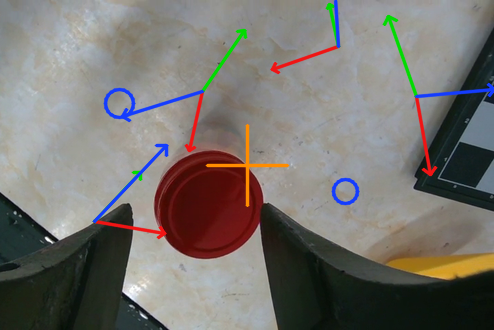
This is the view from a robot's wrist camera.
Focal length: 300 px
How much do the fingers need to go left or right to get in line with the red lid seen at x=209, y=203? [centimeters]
right by 0.7
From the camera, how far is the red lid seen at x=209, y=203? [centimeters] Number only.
16.8
